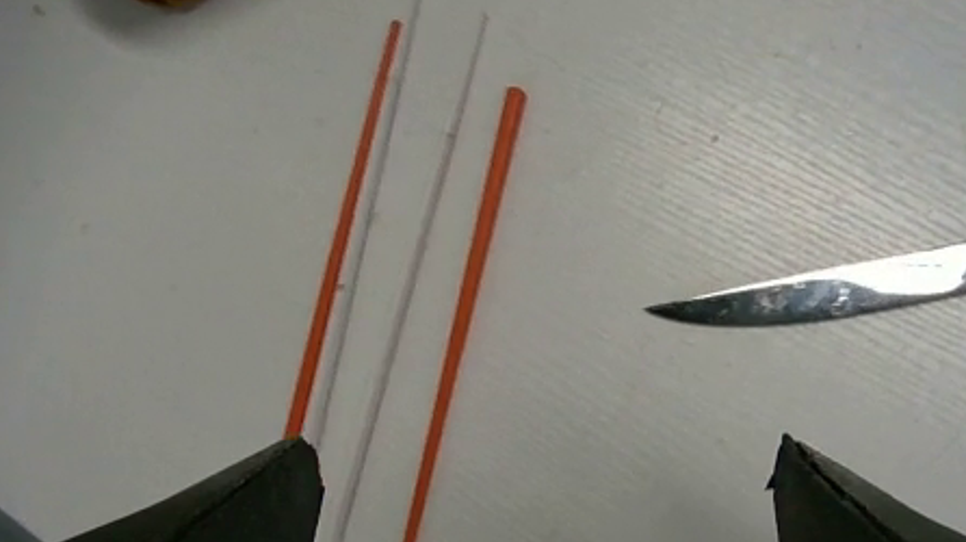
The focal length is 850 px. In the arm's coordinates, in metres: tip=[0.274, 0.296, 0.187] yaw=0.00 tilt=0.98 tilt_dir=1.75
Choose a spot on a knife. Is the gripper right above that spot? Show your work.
Knife: at (910, 278)
Spot straight below the gripper: (680, 441)
Offset right in the image ≈ 0.080 m
Offset up in the image ≈ 0.058 m
Image right, in the arm's axes = (cos(yaw), sin(yaw)) = (cos(0.00), sin(0.00)) = (1.000, 0.000)
Image up, in the arm's axes = (-sin(yaw), cos(yaw)) = (0.000, 1.000)
Move = offset right × image right + offset up × image up = 0.080 × (1.000, 0.000) + 0.058 × (0.000, 1.000) = (0.080, 0.058) m
Target = tip + move = (0.274, 0.296) + (0.080, 0.058) = (0.354, 0.354) m
Length of the move = √(0.080² + 0.058²) = 0.099 m
Lined up (within 0.02 m)? 0.099 ≥ 0.02, so no
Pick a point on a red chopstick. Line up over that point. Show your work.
Red chopstick: at (516, 98)
Spot straight below the gripper: (680, 441)
Offset right in the image ≈ -0.062 m
Offset up in the image ≈ 0.131 m
Image right, in the arm's axes = (cos(yaw), sin(yaw)) = (cos(0.00), sin(0.00)) = (1.000, 0.000)
Image up, in the arm's axes = (-sin(yaw), cos(yaw)) = (0.000, 1.000)
Move = offset right × image right + offset up × image up = -0.062 × (1.000, 0.000) + 0.131 × (0.000, 1.000) = (-0.062, 0.131) m
Target = tip + move = (0.274, 0.296) + (-0.062, 0.131) = (0.212, 0.427) m
Length of the move = √((-0.062)² + 0.131²) = 0.145 m
Lined up already (within 0.02 m)? 0.145 ≥ 0.02, so no
